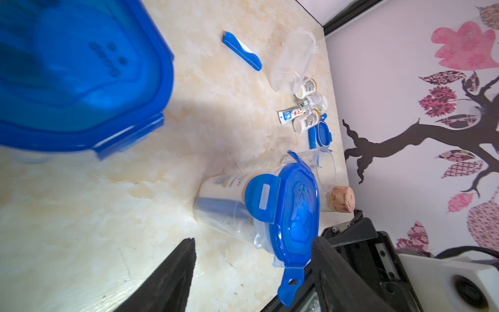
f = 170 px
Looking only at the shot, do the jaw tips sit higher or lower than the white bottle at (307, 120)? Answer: Lower
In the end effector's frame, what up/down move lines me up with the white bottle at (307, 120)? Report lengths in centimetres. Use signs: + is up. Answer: -5.5
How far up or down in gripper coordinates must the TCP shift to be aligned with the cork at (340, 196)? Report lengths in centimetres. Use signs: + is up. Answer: -14.2
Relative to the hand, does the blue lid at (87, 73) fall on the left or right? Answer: left
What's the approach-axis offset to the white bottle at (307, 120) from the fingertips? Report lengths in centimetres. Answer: 37.5
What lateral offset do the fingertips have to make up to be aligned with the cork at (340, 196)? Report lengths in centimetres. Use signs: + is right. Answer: 17.3
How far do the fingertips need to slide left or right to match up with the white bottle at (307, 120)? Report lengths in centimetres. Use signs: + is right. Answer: 14.6
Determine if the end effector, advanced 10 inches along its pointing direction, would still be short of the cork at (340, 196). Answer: No
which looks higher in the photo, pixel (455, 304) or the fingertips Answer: The fingertips
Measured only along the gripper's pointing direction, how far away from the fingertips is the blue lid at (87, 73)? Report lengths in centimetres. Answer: 1.6
